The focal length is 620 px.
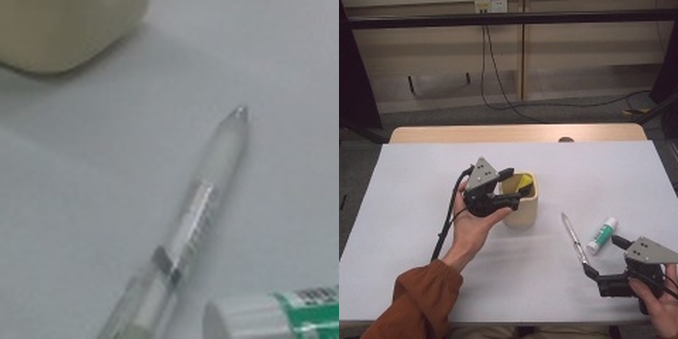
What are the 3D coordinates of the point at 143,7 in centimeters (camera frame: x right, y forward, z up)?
(-1.2, 27.8, 7.1)

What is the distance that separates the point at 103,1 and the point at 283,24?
0.315ft

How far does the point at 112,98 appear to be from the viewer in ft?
0.807

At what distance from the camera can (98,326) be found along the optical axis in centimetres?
16.1

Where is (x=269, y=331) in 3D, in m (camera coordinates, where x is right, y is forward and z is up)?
(0.021, 0.135, -0.035)

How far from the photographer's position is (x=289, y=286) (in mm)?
177

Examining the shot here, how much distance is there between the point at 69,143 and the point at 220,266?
0.075 m

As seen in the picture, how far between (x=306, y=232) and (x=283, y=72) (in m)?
0.095

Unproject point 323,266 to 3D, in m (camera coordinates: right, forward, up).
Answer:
(0.044, 0.184, -0.028)

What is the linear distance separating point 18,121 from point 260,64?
10.7cm

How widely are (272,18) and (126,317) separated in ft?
0.624

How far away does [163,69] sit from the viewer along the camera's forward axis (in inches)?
10.42

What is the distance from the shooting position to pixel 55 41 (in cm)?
23.7

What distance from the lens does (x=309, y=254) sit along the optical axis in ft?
0.614

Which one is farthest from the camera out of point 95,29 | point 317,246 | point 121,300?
point 95,29

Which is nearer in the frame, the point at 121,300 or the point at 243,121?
the point at 121,300

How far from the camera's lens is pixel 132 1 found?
0.868 feet

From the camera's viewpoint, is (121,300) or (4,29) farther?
(4,29)

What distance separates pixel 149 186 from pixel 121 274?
0.129 ft

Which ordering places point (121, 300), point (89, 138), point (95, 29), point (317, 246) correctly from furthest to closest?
1. point (95, 29)
2. point (89, 138)
3. point (317, 246)
4. point (121, 300)

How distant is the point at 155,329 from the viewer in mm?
157

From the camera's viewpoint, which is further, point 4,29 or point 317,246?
point 4,29

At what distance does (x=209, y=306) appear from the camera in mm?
144
